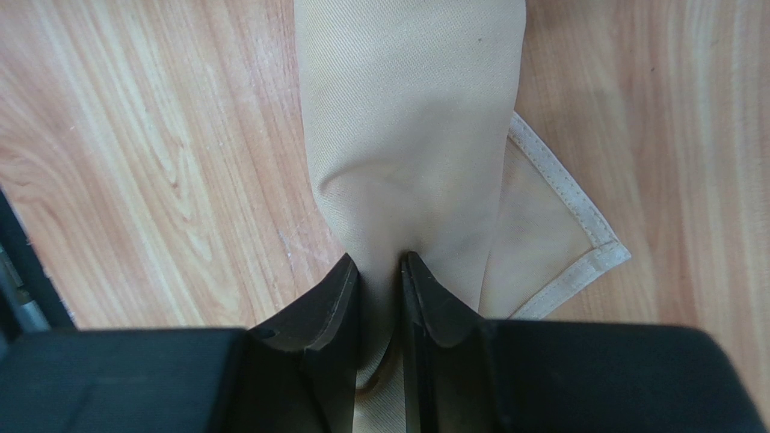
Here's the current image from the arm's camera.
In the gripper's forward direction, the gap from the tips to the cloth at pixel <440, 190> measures 0.8 centimeters.
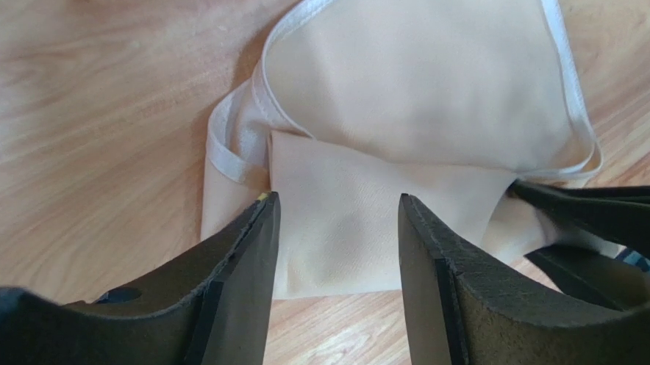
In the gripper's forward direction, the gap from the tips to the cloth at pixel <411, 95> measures 8.1 centimeters.
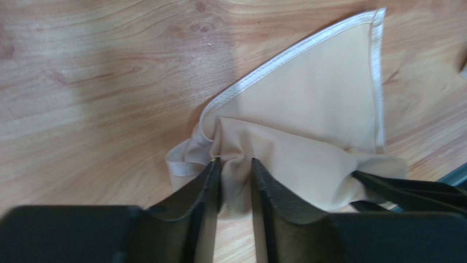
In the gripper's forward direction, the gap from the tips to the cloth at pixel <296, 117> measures 4.7 centimeters.
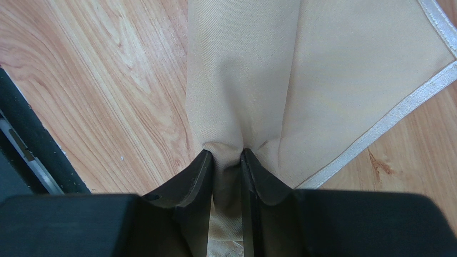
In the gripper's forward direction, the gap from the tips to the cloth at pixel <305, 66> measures 4.2 centimeters.
